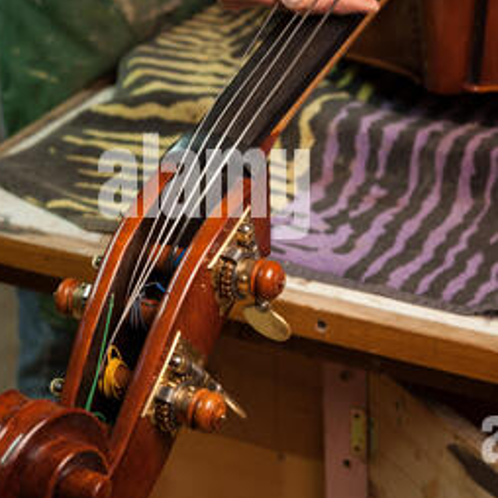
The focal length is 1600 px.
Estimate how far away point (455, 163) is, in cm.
171.6
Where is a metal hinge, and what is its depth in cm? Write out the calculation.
Position in the image: (363, 436)
Endpoints: (359, 410), (365, 461)
Apparent size = sqrt((365 - 359)^2 + (461 - 410)^2) = 51 px
Real size: about 5.5 cm
Depth = focal length * real size / apparent size = 1600 * 5.5 / 51 = 172.5 cm
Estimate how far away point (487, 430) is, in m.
1.581
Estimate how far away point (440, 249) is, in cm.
162.5
